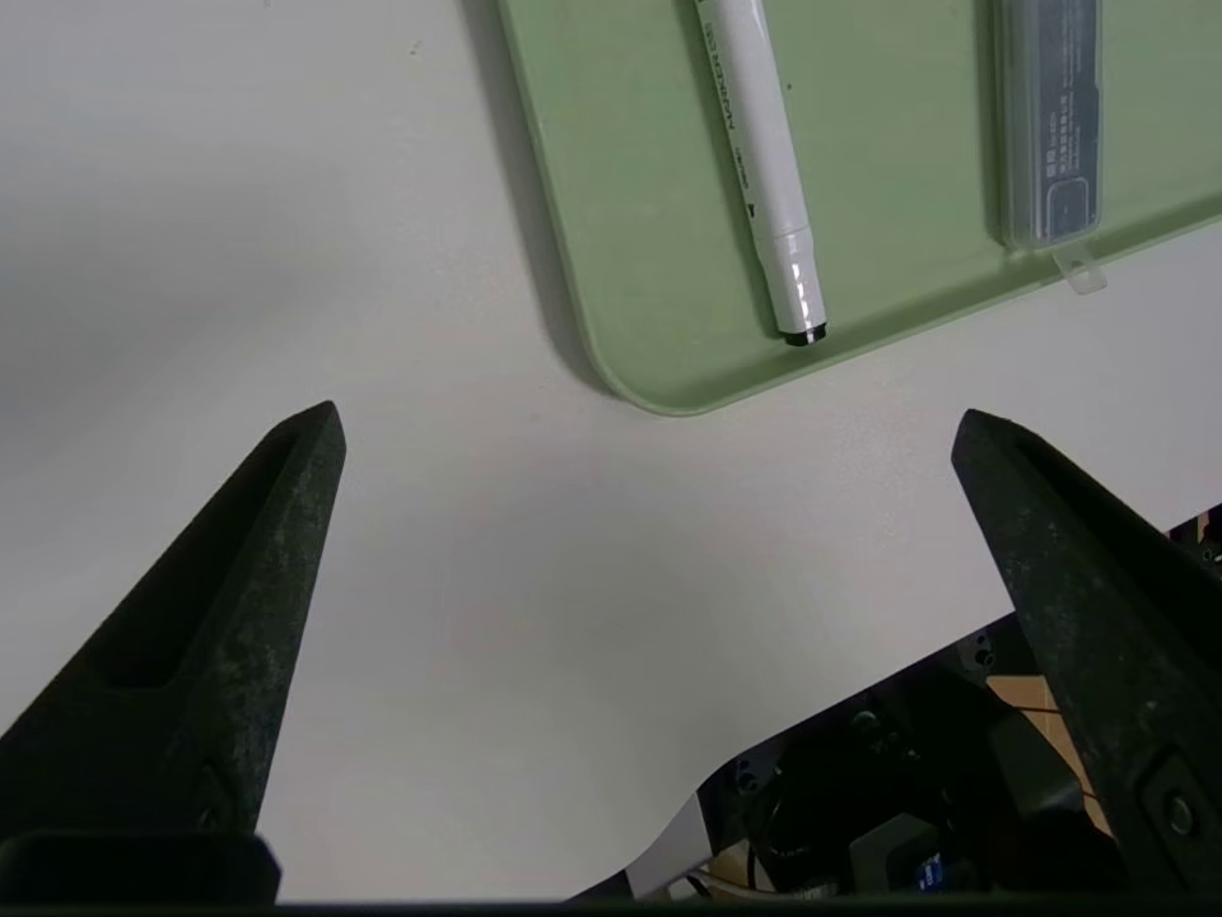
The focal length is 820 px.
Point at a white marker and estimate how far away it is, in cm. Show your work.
Location: (796, 240)
Endpoints: (737, 176), (796, 162)
Span in pixels = √((796 − 737)² + (176 − 162)²) = 61 px
Actual span ≈ 1.8 cm
Depth = focal length × actual span ÷ span in pixels = 820 × 1.8 ÷ 61 = 24.2 cm
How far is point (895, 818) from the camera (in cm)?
46.3
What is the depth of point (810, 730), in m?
0.48
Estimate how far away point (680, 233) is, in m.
0.25
